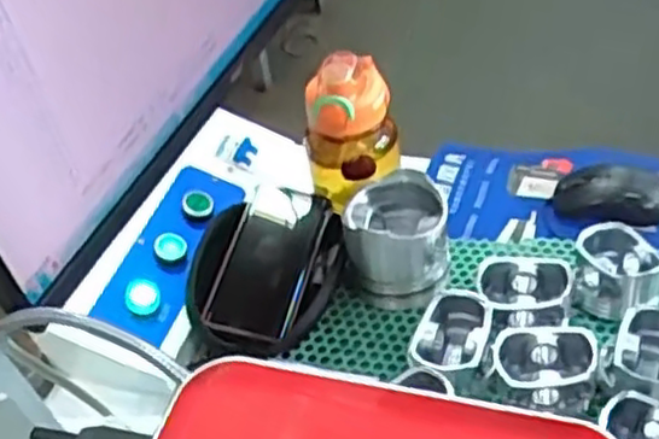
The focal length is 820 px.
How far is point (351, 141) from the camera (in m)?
0.720
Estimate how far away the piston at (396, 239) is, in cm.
71.7
